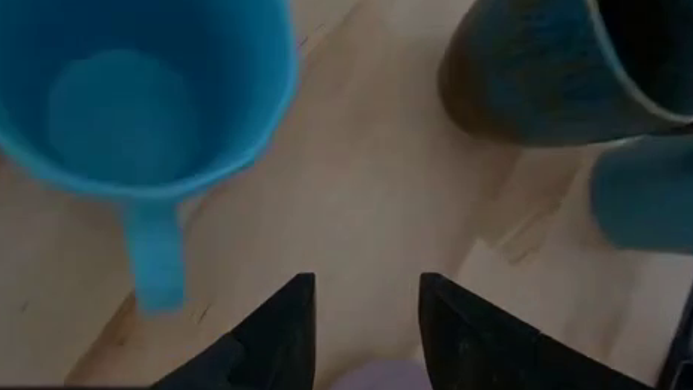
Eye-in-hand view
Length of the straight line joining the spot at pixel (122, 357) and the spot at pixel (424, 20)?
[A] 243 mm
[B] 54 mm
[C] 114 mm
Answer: A
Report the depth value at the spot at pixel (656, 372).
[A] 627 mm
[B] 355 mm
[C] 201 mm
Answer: B
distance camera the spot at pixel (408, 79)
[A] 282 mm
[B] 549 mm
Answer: A
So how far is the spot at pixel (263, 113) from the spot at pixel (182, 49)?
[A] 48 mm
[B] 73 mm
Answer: B
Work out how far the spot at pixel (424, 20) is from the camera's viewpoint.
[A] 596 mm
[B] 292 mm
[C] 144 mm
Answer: B
